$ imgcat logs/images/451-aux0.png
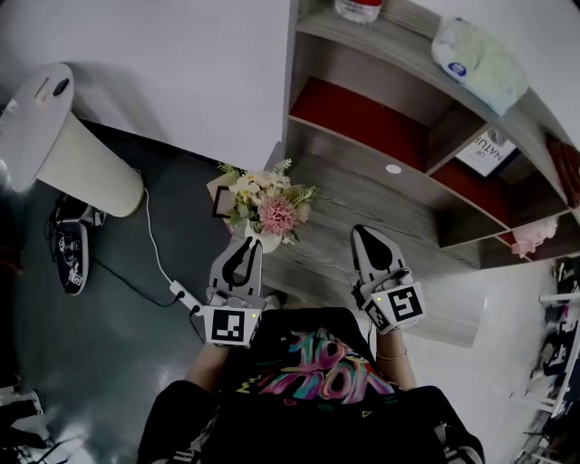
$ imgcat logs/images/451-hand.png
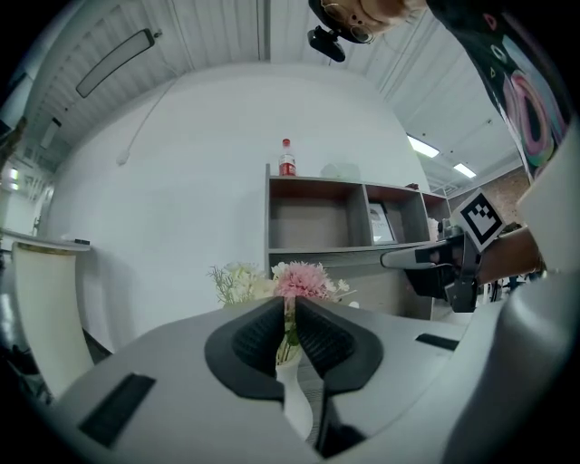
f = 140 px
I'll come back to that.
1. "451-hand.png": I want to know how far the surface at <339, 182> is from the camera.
45.4 cm.
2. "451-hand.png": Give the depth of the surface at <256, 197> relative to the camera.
54.2 cm.
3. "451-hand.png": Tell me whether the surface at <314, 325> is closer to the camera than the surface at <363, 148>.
Yes.
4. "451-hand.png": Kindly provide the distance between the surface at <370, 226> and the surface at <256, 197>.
44.4 cm.
